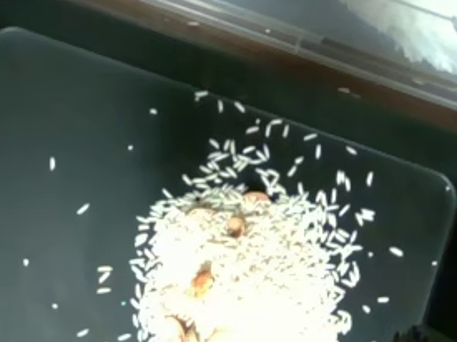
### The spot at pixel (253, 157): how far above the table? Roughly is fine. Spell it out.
zero centimetres

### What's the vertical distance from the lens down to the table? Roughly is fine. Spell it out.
twenty-seven centimetres

